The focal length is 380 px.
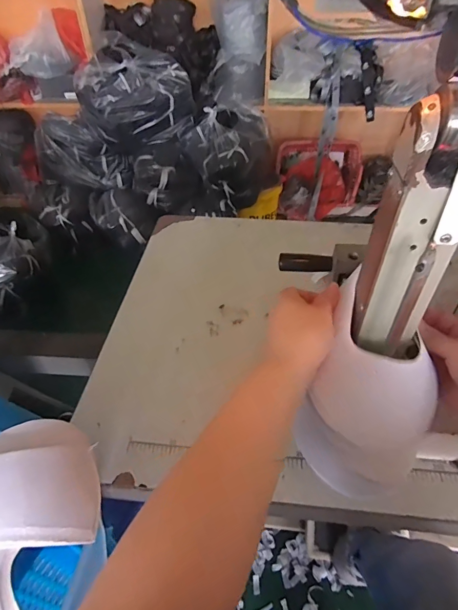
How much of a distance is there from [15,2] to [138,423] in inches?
82.81

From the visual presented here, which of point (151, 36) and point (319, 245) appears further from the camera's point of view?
point (151, 36)

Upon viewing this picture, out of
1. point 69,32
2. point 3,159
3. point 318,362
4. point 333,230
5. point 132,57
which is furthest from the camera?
point 3,159

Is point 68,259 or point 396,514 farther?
point 68,259

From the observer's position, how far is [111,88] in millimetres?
1455

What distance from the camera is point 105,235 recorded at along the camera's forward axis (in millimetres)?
1650

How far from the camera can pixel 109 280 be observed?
162.4 centimetres

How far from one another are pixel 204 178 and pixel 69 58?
753 mm

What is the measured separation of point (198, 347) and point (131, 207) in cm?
126.7

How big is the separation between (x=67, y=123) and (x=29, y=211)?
15.91 inches

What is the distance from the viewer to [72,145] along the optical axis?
1559 millimetres

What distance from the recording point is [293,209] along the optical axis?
1.865 m

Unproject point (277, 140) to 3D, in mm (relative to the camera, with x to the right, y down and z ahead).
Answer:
(244, -820, 1877)

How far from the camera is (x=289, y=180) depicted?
1998 mm

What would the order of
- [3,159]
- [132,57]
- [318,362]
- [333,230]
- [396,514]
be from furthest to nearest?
1. [3,159]
2. [132,57]
3. [333,230]
4. [396,514]
5. [318,362]

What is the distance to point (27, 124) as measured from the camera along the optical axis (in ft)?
6.034

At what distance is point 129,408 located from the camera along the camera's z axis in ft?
1.535

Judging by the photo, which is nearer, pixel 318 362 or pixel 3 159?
pixel 318 362

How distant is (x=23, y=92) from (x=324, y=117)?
4.444 ft

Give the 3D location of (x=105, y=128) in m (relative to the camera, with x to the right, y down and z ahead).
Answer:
(-0.493, -0.708, 1.503)

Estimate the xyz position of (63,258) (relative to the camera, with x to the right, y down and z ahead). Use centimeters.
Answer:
(-67.6, -19.1, 153.2)

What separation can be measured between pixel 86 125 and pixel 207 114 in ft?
1.642

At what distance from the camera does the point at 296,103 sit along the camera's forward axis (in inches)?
67.82
